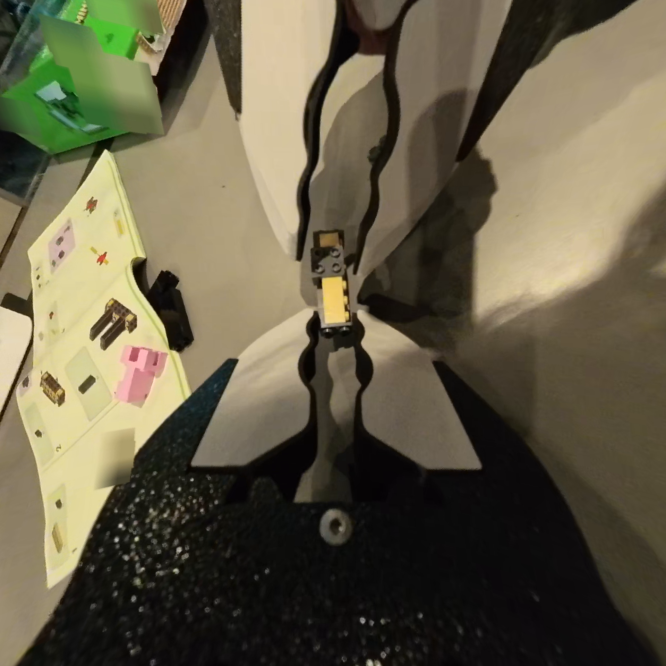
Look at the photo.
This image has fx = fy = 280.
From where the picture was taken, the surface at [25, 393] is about 254 millimeters away.
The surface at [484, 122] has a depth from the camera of 86 millimeters.
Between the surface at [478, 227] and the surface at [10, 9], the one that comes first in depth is the surface at [478, 227].
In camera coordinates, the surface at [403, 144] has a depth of 91 millimeters.
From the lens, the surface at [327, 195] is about 177 millimeters away.
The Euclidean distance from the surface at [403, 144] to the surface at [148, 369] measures 202 millimeters.
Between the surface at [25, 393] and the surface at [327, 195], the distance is 319 millimeters.
